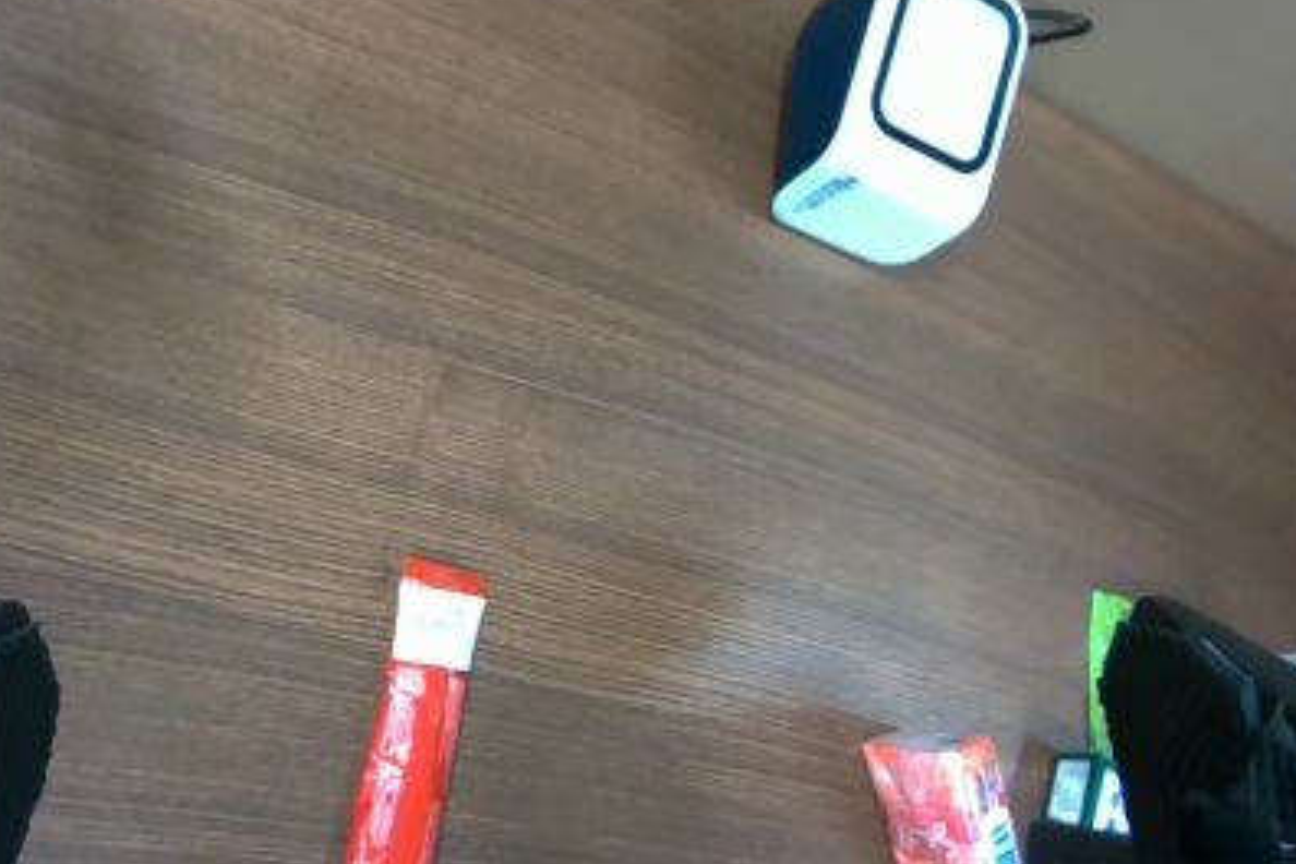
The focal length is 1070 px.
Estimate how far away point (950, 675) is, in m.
0.472
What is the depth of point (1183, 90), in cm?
61.5
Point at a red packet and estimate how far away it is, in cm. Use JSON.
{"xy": [404, 787], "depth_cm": 34.3}
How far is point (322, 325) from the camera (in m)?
0.376
